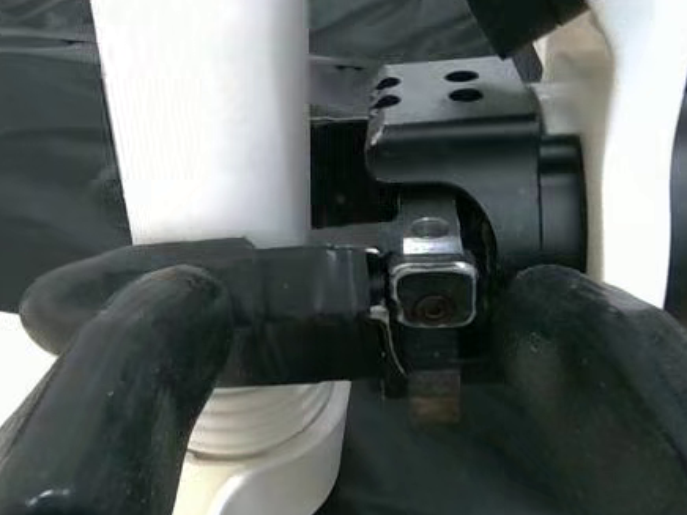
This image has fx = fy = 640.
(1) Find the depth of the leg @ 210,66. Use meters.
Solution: Close to 0.105 m.
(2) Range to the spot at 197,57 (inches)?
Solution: Maybe 4.1 in.
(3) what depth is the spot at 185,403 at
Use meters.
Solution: 0.077 m from the camera.
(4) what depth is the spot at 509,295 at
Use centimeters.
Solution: Estimated at 10.0 cm.
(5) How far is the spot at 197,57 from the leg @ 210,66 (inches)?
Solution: It comes to 0.1 in.
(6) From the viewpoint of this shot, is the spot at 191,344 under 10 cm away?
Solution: Yes.
